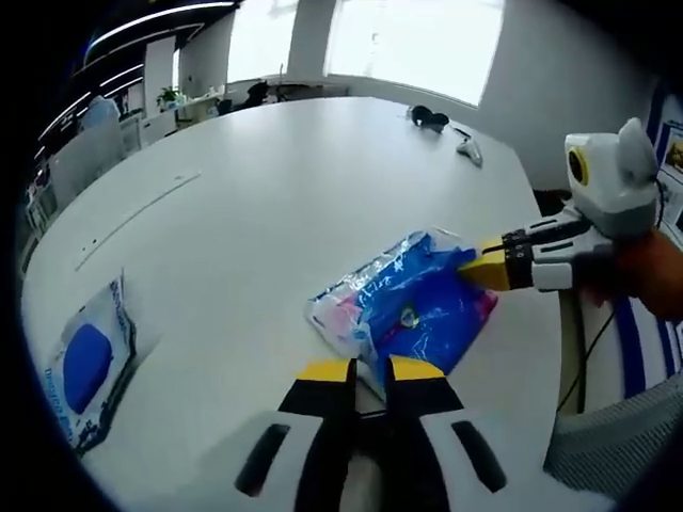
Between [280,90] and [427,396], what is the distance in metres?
2.961

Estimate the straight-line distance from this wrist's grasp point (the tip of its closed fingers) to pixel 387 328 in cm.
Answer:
2.6

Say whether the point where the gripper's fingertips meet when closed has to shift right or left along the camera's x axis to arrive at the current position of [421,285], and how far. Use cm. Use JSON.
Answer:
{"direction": "right", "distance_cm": 4.4}

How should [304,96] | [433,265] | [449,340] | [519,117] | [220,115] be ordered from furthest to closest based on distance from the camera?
[304,96], [220,115], [519,117], [433,265], [449,340]

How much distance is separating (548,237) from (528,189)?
548mm

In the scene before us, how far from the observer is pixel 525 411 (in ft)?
0.398

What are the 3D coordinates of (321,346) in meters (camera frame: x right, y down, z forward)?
(-0.029, 0.058, 0.149)

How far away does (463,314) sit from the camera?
0.157 meters

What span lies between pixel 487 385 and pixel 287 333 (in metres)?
0.159

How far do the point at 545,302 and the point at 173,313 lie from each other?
0.394m

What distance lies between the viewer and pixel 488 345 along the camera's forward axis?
0.541 ft

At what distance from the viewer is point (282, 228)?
0.225 meters

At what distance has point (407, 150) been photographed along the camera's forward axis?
18.55 inches

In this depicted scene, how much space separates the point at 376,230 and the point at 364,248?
0.105ft

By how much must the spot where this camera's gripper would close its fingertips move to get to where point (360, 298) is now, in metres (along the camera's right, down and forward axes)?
(0.001, -0.027, 0.026)

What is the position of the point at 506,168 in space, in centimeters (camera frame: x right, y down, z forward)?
(48.8, -32.3, 60.7)

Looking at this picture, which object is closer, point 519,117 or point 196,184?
point 196,184

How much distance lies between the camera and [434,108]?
1661 millimetres

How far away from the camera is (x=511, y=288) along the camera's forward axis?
141 millimetres

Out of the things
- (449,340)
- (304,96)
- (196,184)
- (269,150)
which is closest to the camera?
(449,340)

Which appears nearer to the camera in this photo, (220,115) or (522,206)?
(522,206)

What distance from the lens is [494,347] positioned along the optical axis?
164mm

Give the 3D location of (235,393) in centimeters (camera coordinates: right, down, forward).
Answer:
(-8.3, 8.5, 11.3)

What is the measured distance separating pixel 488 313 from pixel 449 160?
1.465ft

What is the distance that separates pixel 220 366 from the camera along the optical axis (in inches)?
4.80

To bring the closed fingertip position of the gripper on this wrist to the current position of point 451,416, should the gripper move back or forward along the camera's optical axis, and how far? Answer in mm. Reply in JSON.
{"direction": "back", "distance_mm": 67}

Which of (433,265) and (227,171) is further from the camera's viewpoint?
(227,171)
